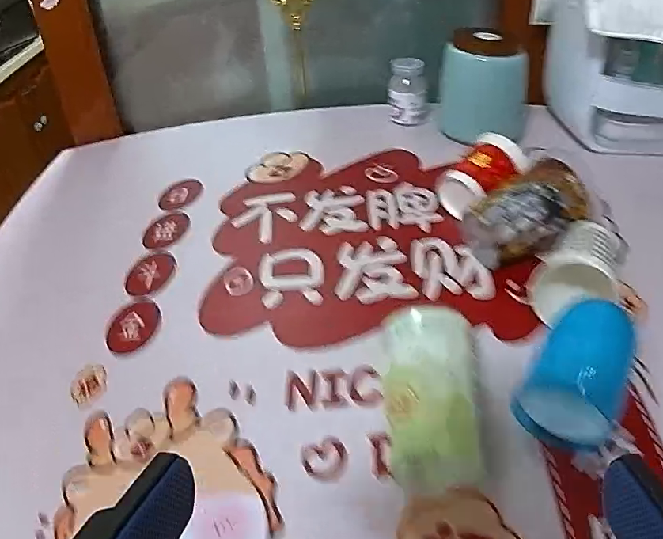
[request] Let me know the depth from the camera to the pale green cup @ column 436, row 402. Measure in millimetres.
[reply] 269
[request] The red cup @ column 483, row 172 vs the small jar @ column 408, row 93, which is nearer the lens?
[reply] red cup
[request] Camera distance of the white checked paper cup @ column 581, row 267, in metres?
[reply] 0.326
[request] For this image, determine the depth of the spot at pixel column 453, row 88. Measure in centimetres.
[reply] 55.4
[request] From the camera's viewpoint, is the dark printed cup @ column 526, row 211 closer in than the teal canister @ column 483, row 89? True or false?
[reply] true
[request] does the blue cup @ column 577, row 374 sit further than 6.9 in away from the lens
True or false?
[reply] true
